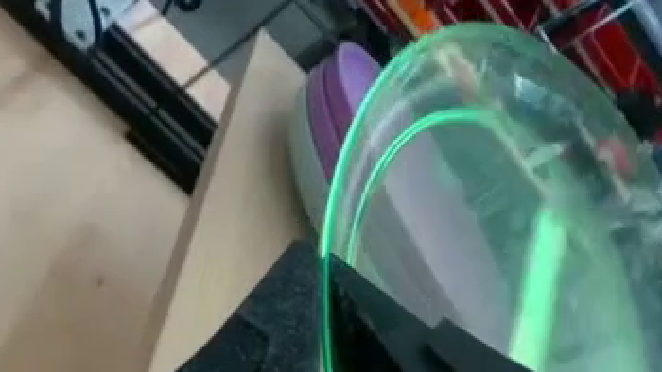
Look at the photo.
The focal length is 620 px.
Of the surface at (625, 65) and the surface at (12, 340), the more remote from the camera is the surface at (625, 65).
Checking the surface at (203, 242) against the surface at (174, 112), the farther from the camera turns out to be the surface at (174, 112).
Of the surface at (466, 38) and the surface at (4, 55), nearest the camera position is the surface at (466, 38).
The camera depth at the surface at (108, 40) is 46.7cm.
The vector from the surface at (203, 242) to the surface at (12, 340) has a length of 14.2cm.
The distance from the surface at (625, 65) to the surface at (4, 55) is 422.7cm.
